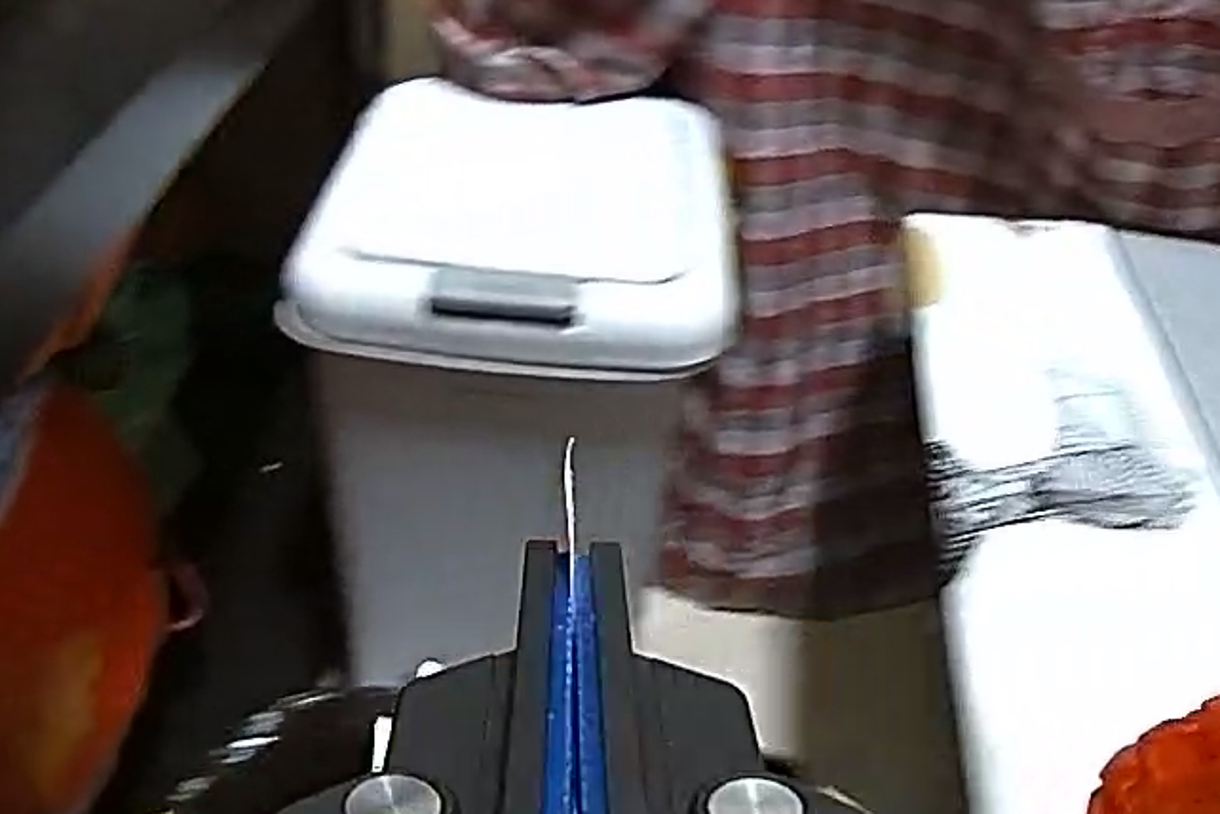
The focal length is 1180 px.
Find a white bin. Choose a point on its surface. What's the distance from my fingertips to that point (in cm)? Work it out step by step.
Where the fingertips would meet: at (575, 588), depth ≈ 13.1 cm
White bin: at (504, 284), depth ≈ 48.4 cm
Ahead = object depth - fingertip depth = 48.4 - 13.1 = 35.3 cm
Right of the fingertips ≈ -3.0 cm
Down from the fingertips ≈ -3.4 cm
Straight-line distance = sqrt(ahead^2 + right^2 + down^2) = sqrt(35.3^2 + (-3.0)^2 + (-3.4)^2) = 35.6 cm
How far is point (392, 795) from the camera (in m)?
0.078
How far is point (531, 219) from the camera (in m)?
0.530
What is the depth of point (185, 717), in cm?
55.8
